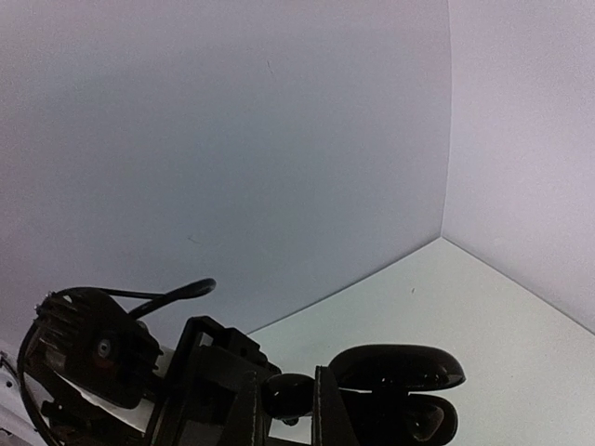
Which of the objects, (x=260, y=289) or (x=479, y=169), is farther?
(x=479, y=169)

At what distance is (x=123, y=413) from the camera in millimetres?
125

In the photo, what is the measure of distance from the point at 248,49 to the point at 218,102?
0.082m

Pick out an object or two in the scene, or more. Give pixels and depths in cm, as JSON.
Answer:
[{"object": "glossy black earbud", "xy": [288, 398], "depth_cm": 9.7}]

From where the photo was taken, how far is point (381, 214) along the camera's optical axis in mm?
613

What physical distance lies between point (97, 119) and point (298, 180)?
0.304m

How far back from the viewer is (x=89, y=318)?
96 mm

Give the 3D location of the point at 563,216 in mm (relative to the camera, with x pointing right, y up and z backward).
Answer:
(504, 14, -442)

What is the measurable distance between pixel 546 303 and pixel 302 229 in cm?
52.9

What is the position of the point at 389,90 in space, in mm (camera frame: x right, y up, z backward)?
(170, 231, -505)

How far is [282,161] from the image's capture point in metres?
0.465

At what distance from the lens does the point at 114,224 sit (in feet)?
1.252

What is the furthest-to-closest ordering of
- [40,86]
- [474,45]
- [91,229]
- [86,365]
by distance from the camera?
[474,45] → [91,229] → [40,86] → [86,365]

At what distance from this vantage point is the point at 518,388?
370 millimetres

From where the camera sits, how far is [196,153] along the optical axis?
0.401 meters

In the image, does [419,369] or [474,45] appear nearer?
[419,369]

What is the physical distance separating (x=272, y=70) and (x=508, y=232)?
565 millimetres

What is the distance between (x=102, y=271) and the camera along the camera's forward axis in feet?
1.298
